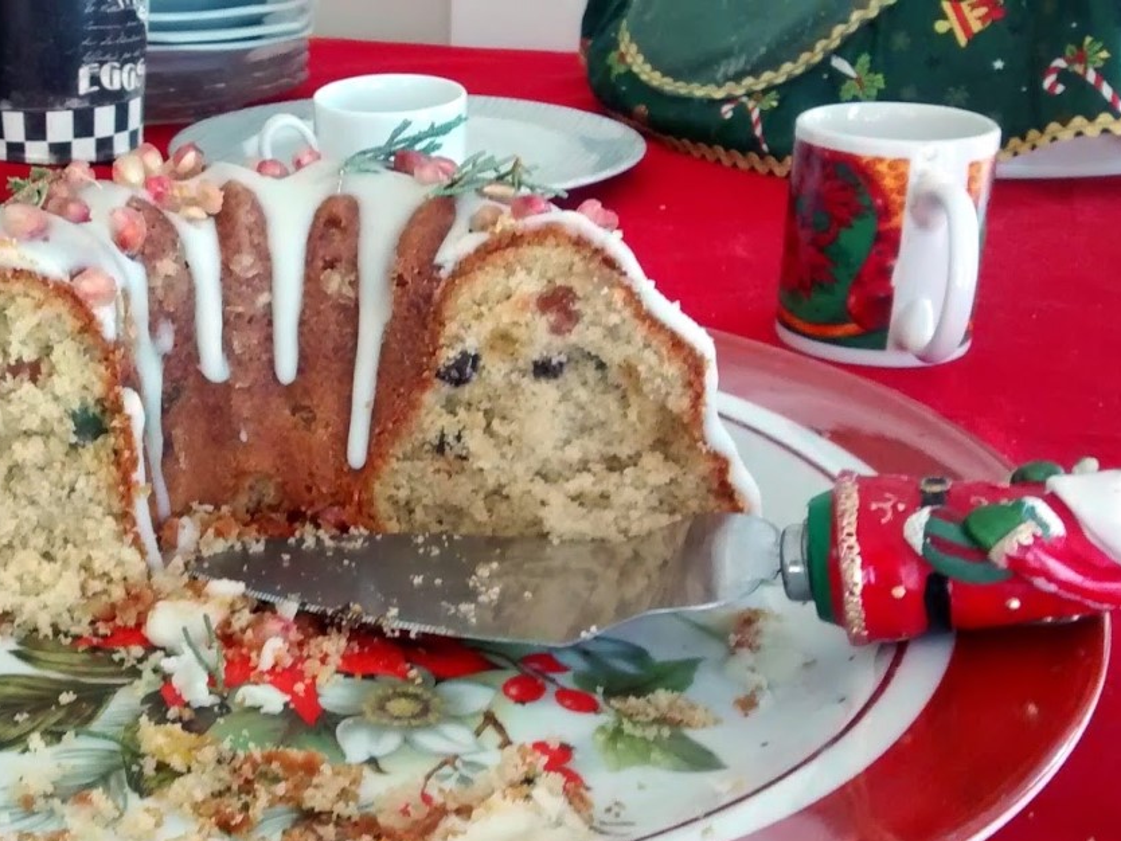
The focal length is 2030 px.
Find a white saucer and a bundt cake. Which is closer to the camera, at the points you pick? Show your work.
White saucer: pixel (488, 135), depth ≈ 83.9 cm
Bundt cake: pixel (258, 383), depth ≈ 57.9 cm
Comparison: 57.9 < 83.9
Closer to the camera: bundt cake
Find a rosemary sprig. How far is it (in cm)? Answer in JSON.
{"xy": [465, 169], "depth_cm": 55.3}
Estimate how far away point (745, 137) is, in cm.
84.1
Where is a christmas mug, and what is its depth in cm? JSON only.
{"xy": [885, 231], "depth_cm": 64.5}
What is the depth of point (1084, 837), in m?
0.446
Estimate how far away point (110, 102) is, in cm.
71.0
